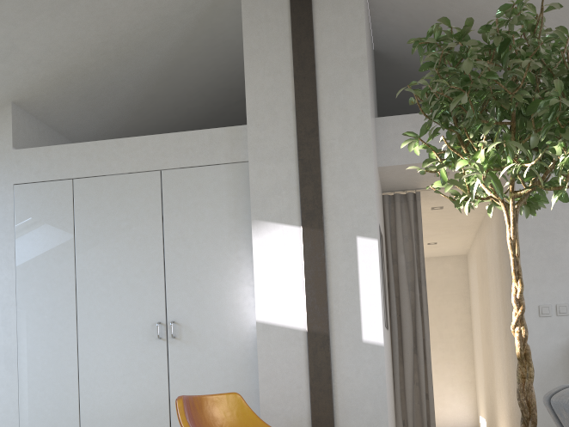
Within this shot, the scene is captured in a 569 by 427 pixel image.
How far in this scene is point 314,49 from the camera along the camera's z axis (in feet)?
16.7

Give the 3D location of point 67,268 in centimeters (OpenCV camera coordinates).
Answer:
(-150, 38, 527)

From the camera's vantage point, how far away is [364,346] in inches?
184

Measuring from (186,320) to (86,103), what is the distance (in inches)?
81.0

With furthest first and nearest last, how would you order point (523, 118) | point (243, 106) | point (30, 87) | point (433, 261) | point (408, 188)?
point (433, 261)
point (243, 106)
point (408, 188)
point (30, 87)
point (523, 118)

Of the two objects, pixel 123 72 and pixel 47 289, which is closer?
pixel 47 289

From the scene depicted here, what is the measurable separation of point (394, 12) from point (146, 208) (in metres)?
2.37

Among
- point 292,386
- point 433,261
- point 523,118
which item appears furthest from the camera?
point 433,261

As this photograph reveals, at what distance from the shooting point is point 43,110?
5886 millimetres

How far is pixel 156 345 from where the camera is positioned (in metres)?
5.06

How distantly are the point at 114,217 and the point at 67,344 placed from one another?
0.93 meters

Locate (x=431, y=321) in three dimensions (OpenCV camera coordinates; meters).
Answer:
(1.97, 1.44, 10.13)

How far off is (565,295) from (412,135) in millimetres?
3188

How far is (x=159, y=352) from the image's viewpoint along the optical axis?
199 inches

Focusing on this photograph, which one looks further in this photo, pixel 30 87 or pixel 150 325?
pixel 30 87

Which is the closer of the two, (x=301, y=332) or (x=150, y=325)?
(x=301, y=332)

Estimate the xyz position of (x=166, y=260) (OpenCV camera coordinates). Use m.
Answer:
(-0.80, 0.32, 5.16)

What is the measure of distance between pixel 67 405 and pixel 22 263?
1.05m

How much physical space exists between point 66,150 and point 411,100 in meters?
3.41

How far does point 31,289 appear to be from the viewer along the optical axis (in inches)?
208

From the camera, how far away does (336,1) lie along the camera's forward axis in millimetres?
5156

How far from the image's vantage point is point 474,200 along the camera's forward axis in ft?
9.19

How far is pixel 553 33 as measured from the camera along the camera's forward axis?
241 centimetres
